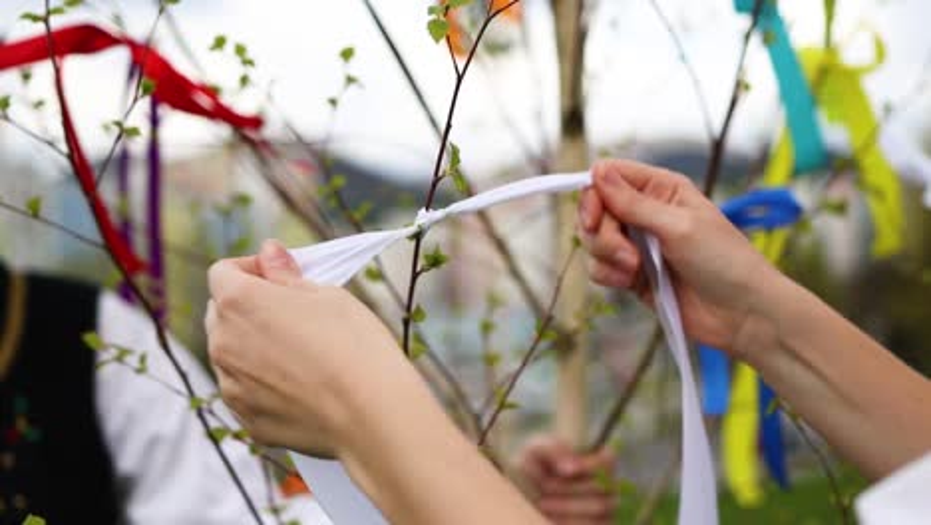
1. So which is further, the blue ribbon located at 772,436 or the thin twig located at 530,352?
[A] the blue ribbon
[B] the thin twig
[A] the blue ribbon
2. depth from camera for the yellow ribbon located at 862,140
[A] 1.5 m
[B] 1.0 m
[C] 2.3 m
[A] 1.5 m
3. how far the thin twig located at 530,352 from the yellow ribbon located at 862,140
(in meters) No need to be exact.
0.5 m.
